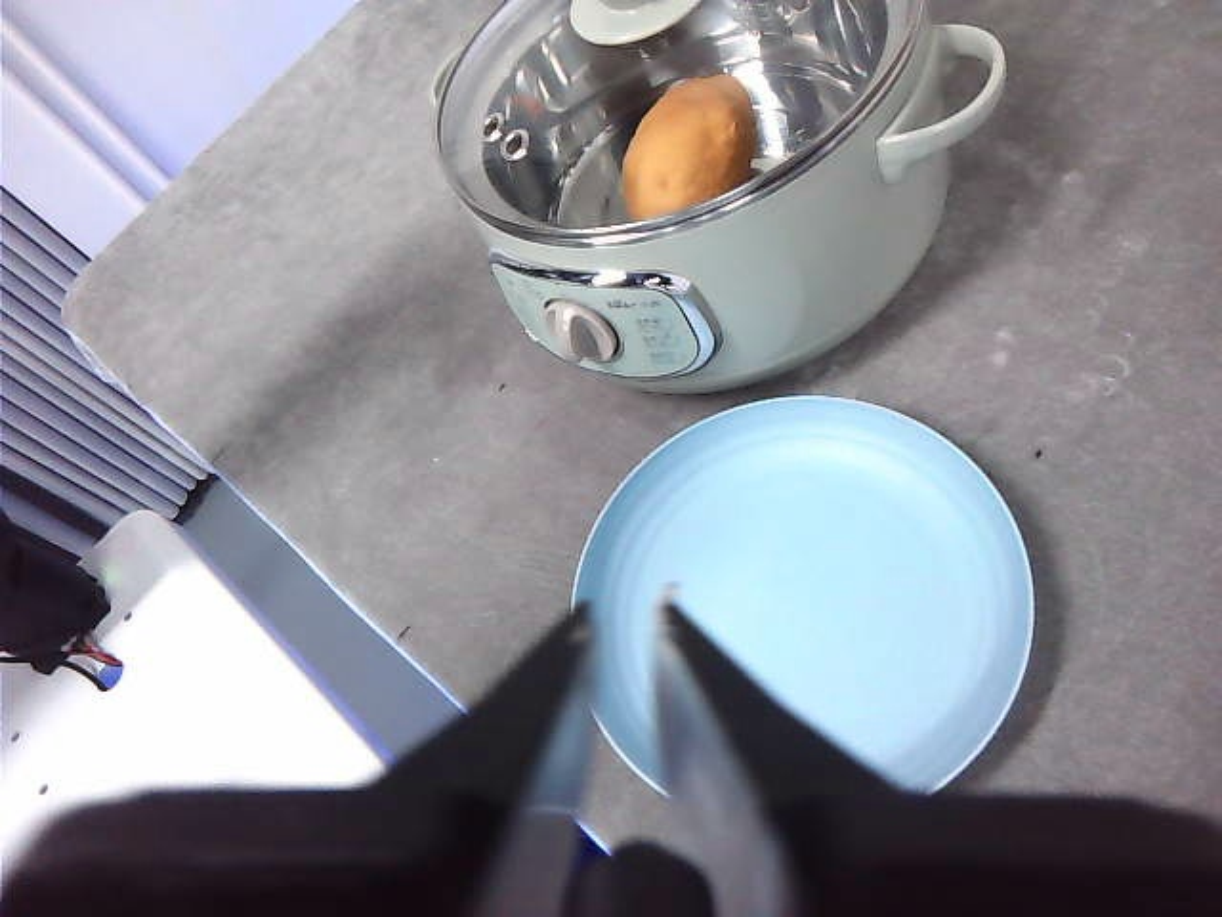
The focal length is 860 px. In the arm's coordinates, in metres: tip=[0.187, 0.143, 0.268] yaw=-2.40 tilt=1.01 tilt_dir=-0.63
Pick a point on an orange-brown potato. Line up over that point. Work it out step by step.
Orange-brown potato: pixel (690, 153)
Going straight down, the gripper lands at: (814, 885)
Offset right in the image ≈ -0.011 m
Offset up in the image ≈ 0.312 m
Image right, in the arm's axes = (cos(yaw), sin(yaw)) = (cos(-2.40), sin(-2.40)) = (-0.737, -0.675)
Image up, in the arm's axes = (-sin(yaw), cos(yaw)) = (0.675, -0.737)
Move = offset right · image right + offset up · image up = -0.011 · (-0.737, -0.675) + 0.312 · (0.675, -0.737) = (0.219, -0.223) m
Goal = tip + move = (0.187, 0.143) + (0.219, -0.223) = (0.406, -0.080) m
Distance to move = √(0.219² + (-0.223)²) = 0.313 m
Already lined up (within 0.02 m)? 0.313 ≥ 0.02, so no
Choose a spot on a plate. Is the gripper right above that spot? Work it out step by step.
Plate: pixel (833, 543)
Going straight down, the gripper lands at: (814, 885)
Offset right in the image ≈ 0.027 m
Offset up in the image ≈ 0.141 m
Image right, in the arm's axes = (cos(yaw), sin(yaw)) = (cos(-2.40), sin(-2.40)) = (-0.737, -0.675)
Image up, in the arm's axes = (-sin(yaw), cos(yaw)) = (0.675, -0.737)
Move = offset right · image right + offset up · image up = 0.027 · (-0.737, -0.675) + 0.141 · (0.675, -0.737) = (0.075, -0.122) m
Goal = tip + move = (0.187, 0.143) + (0.075, -0.122) = (0.262, 0.021) m
Distance to move = √(0.075² + (-0.122)²) = 0.143 m
Lined up (within 0.02 m)? 0.143 ≥ 0.02, so no
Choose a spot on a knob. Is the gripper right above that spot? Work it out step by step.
Knob: pixel (583, 335)
Going straight down, the gripper lands at: (814, 885)
Offset right in the image ≈ -0.071 m
Offset up in the image ≈ 0.223 m
Image right, in the arm's axes = (cos(yaw), sin(yaw)) = (cos(-2.40), sin(-2.40)) = (-0.737, -0.675)
Image up, in the arm's axes = (-sin(yaw), cos(yaw)) = (0.675, -0.737)
Move = offset right · image right + offset up · image up = -0.071 · (-0.737, -0.675) + 0.223 · (0.675, -0.737) = (0.203, -0.116) m
Goal = tip + move = (0.187, 0.143) + (0.203, -0.116) = (0.390, 0.027) m
Distance to move = √(0.203² + (-0.116)²) = 0.234 m
Lined up (within 0.02 m)? 0.234 ≥ 0.02, so no
